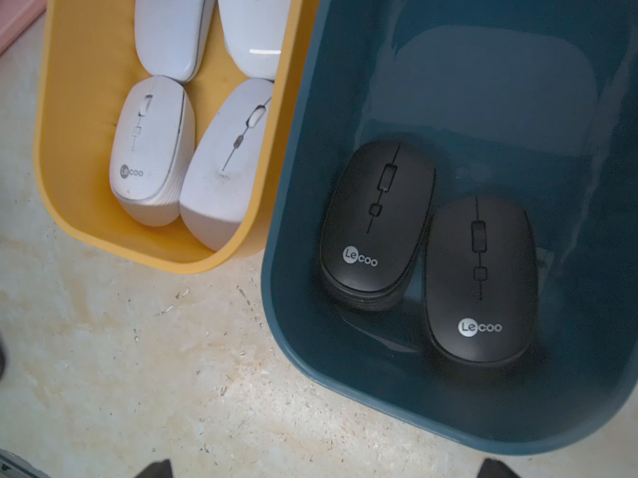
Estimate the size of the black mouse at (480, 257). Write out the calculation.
Actual size: about 8.4 cm
Edges: (480, 196), (480, 366)
Size in the image = 366 - 196 = 170 px
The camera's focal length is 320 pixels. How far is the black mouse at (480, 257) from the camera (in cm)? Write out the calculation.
Depth = focal length * actual size / size in the image = 320 * 8.4 / 170 = 15.8 cm
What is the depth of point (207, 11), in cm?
20.7
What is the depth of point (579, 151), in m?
0.17
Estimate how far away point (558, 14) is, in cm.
16.9
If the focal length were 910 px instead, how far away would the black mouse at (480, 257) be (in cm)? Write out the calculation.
Depth = focal length * actual size / size in the image = 910 * 8.4 / 170 = 45.0 cm
